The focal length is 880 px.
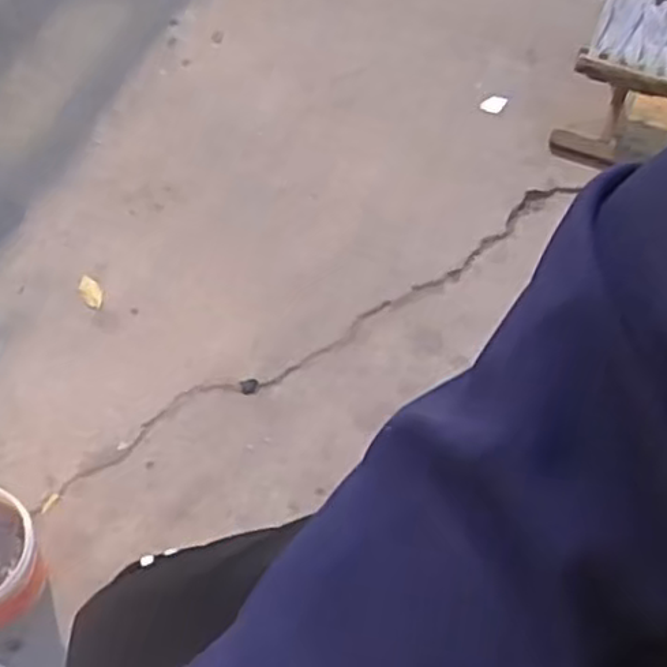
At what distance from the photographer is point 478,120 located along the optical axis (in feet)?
4.358

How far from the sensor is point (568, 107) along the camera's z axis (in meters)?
1.349

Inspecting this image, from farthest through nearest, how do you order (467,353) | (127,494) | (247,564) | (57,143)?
(57,143) → (467,353) → (127,494) → (247,564)

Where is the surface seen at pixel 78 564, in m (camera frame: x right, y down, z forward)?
(-0.276, 0.249, 0.940)

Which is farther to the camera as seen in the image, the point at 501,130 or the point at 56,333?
the point at 501,130

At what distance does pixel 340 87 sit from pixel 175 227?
0.351 meters

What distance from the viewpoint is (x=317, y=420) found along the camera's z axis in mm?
1038

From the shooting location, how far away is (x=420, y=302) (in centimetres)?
114.8

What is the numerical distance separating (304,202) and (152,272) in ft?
0.797

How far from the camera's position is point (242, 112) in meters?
1.300

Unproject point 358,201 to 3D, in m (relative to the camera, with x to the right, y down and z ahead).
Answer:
(0.034, -0.187, 1.235)

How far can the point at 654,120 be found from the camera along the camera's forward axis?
1.316 m

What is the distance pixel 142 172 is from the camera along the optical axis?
4.038ft

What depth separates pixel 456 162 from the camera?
128.2 cm

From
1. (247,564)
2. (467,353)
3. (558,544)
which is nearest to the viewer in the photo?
(558,544)

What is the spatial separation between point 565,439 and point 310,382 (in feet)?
2.774

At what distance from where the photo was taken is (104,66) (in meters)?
1.341

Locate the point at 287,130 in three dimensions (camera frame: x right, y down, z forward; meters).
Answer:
(-0.069, -0.302, 1.296)

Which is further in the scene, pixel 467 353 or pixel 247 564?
pixel 467 353

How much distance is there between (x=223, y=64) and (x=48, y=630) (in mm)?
854

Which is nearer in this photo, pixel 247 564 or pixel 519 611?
pixel 519 611

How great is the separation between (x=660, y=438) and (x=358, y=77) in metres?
1.207

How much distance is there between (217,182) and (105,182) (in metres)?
0.156
